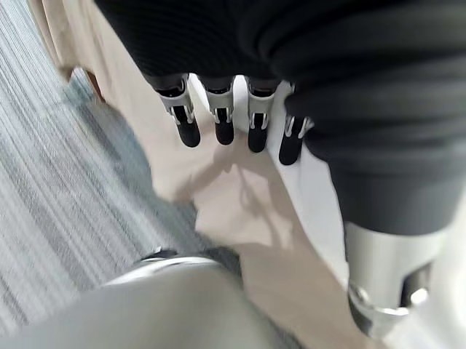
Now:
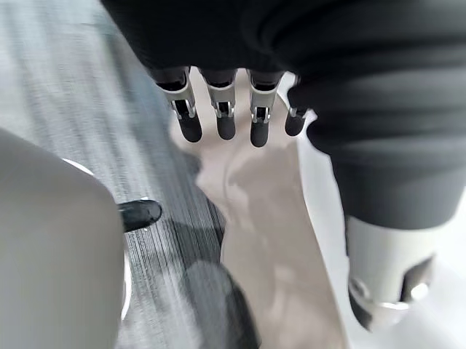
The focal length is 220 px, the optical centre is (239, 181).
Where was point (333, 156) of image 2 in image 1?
on the gripper
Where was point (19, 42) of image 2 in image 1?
[35, 125]
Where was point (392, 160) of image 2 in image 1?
on the gripper
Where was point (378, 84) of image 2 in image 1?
on the gripper
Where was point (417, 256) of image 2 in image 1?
on the gripper
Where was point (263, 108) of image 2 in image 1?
on the gripper
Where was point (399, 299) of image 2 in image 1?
on the gripper
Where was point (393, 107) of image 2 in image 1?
on the gripper
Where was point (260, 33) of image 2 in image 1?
on the gripper
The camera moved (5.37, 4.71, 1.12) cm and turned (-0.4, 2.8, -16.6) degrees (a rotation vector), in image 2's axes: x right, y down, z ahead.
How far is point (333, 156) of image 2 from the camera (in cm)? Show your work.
In image 1: it moves with the camera, so can't triangulate
Depth by eye ≈ 6.4 cm
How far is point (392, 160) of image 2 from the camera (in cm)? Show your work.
In image 1: it moves with the camera, so can't triangulate
Depth by eye ≈ 5.4 cm
